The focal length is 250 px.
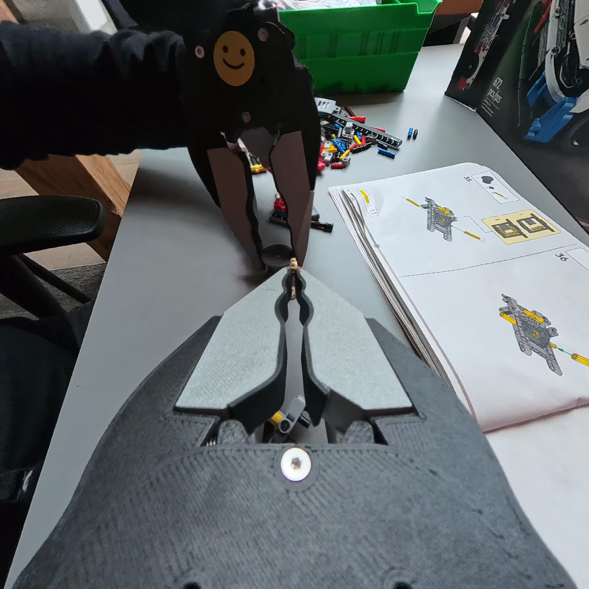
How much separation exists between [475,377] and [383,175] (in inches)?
9.83

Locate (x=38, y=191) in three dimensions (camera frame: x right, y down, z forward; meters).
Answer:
(-0.791, -0.318, 0.764)

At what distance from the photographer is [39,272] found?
2.267 feet

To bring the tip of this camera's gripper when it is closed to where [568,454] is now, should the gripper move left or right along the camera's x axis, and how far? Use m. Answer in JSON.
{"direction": "right", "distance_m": 0.168}

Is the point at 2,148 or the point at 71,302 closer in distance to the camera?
the point at 2,148

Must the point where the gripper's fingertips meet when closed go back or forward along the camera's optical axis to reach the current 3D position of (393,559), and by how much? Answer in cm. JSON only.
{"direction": "back", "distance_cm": 11.4}

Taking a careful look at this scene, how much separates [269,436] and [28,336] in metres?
0.291

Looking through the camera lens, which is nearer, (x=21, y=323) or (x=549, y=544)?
(x=549, y=544)

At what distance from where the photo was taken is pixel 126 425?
0.060 meters

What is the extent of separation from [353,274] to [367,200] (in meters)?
0.096

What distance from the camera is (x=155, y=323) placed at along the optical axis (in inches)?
8.26

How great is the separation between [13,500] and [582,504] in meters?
0.354

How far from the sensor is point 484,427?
155 millimetres

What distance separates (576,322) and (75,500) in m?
0.296

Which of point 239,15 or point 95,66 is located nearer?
point 239,15

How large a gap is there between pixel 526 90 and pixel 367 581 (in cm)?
48.4

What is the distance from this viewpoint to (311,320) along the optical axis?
9.7cm

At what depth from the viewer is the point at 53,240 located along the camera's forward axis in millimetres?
290

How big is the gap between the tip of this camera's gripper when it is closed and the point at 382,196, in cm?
18.9

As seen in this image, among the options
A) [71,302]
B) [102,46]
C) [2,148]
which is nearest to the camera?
[102,46]

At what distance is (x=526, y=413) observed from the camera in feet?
0.514

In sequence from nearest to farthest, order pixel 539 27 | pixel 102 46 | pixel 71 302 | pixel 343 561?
pixel 343 561, pixel 102 46, pixel 539 27, pixel 71 302

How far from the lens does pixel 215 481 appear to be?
0.047 meters

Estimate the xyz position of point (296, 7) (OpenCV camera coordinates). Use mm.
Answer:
(3, -485, 418)

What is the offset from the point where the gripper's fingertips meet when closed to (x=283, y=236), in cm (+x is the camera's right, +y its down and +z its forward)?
(-1.1, -4.6, 10.6)

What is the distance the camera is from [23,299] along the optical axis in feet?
1.254

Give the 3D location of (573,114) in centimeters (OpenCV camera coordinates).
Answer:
(29.2, -18.8, 25.8)
